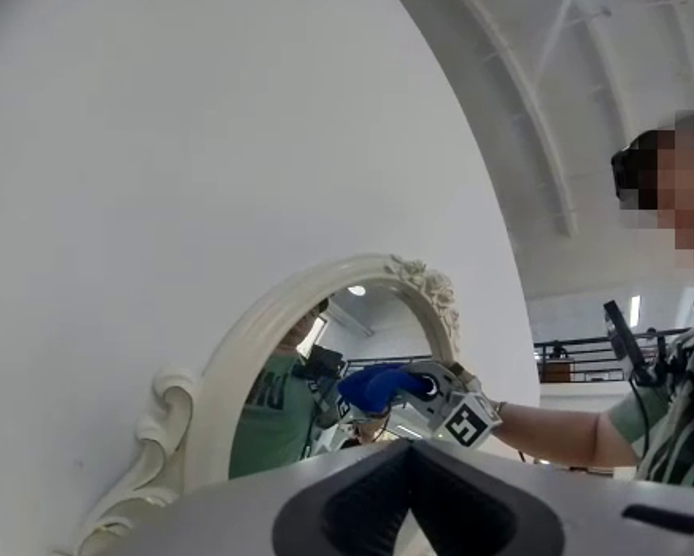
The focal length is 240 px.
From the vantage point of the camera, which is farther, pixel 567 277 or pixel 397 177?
pixel 567 277

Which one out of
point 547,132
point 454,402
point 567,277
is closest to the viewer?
point 454,402

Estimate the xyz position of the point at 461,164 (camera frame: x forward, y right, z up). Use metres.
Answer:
(1.028, 0.510, 0.562)

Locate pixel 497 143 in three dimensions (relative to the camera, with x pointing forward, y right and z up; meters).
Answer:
(3.847, 2.704, 2.740)

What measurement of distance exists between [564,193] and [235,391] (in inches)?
228.32

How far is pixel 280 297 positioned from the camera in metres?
0.317

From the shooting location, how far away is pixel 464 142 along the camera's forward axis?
1193 millimetres

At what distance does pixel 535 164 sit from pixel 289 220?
5358 mm

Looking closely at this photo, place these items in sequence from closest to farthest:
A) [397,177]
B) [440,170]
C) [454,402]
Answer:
[454,402] < [397,177] < [440,170]

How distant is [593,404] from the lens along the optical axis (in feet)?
6.795

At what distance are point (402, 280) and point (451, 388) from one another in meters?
0.227

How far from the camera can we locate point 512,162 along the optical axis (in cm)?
389.0

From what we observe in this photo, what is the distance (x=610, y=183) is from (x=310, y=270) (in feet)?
19.250

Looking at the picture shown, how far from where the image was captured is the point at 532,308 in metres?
4.771

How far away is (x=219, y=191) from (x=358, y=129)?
376mm

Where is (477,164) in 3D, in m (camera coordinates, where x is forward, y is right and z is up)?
(1.253, 0.727, 0.709)

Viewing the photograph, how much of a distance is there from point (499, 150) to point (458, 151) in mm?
4135

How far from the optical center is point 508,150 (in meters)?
3.794

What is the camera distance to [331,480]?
6.4 centimetres

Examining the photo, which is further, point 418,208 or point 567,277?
point 567,277

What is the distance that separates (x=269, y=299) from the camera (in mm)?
318

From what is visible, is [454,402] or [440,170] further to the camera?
[440,170]

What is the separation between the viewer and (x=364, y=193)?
1.674 ft
